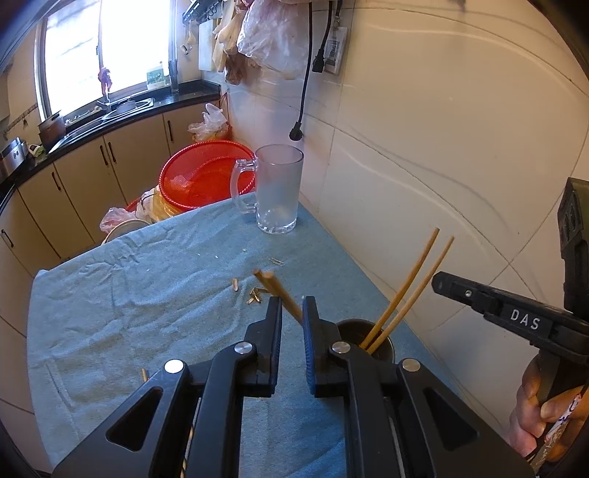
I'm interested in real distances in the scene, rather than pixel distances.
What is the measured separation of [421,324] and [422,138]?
39.4cm

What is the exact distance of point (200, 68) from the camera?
1085mm

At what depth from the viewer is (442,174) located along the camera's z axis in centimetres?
29.5

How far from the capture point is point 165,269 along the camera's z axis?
0.349 metres

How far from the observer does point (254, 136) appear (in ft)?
2.790

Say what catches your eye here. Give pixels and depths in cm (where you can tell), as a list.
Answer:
- glass mug (277, 195)
- red basket (198, 176): 79.2 cm
- cloth-covered table (129, 293): 30.5 cm
- tiled wall (442, 146): 27.4 cm
- dark cup (353, 331): 22.2 cm

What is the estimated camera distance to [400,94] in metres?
0.292

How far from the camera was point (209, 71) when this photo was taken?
41.95 inches

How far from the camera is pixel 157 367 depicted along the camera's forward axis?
23.8 centimetres

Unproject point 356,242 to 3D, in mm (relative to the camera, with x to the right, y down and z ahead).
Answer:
(163, -7, 558)

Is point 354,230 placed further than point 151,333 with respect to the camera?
Yes

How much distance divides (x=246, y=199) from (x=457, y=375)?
2.127 feet

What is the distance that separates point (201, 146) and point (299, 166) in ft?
1.911

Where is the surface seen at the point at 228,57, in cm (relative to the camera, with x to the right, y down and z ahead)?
(-23.7, -70.1, 60.2)

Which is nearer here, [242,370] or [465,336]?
[242,370]

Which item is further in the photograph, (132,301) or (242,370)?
(132,301)

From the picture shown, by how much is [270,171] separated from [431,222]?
0.291 meters

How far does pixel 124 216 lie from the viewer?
65.8 centimetres
